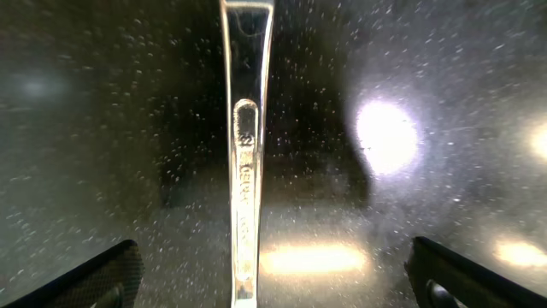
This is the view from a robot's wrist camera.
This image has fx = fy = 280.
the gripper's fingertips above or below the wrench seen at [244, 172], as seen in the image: below
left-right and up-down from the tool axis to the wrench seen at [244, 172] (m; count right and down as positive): (-0.011, -0.021)
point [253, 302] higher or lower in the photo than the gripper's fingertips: lower
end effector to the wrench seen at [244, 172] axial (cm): 2.1
